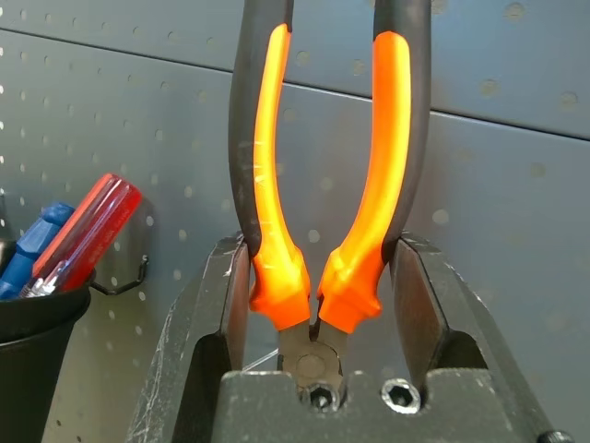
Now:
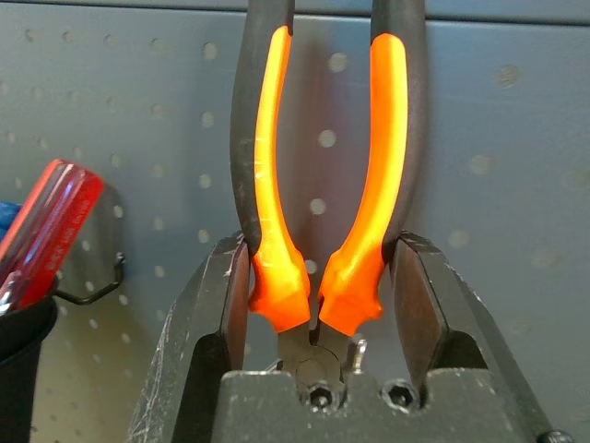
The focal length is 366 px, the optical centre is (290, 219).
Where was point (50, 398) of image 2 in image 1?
[62, 378]
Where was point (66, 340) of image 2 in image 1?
[85, 327]
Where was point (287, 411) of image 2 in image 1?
on the gripper
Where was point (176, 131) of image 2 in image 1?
[207, 162]
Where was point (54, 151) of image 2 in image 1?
[104, 165]
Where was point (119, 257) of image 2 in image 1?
[144, 259]
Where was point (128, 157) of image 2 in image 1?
[165, 177]
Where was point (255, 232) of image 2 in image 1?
moved
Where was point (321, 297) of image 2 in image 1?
on the gripper
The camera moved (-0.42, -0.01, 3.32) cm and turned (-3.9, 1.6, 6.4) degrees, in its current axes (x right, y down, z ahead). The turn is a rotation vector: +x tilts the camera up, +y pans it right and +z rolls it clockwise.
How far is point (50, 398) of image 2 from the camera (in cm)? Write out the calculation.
Match in image 1: (62, 378)
Lens distortion: small
With the camera's turn undone = (62, 378) rotated by (3.9, -1.6, -6.4) degrees = (72, 376)
Shift in x = 72 - 50 = 22 px
Pixels from centre = 72 - 290 = -218 px
Depth = (focal length * move right - pixels from centre * move ahead) / shift = (366 * (-0.42) - (-218) * 3.32) / 22 = (-153.72 - (-723.76)) / 22 = 570.04 / 22 = 25.9 cm
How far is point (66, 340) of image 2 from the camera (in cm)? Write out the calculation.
Match in image 1: (85, 327)
Lens distortion: small
With the camera's turn undone = (85, 327) rotated by (3.9, -1.6, -6.4) degrees = (88, 324)
Shift in x = 88 - 66 = 22 px
Pixels from centre = 88 - 290 = -202 px
Depth = (focal length * move right - pixels from centre * move ahead) / shift = (366 * (-0.42) - (-202) * 3.32) / 22 = (-153.72 - (-670.64)) / 22 = 516.92 / 22 = 23.5 cm
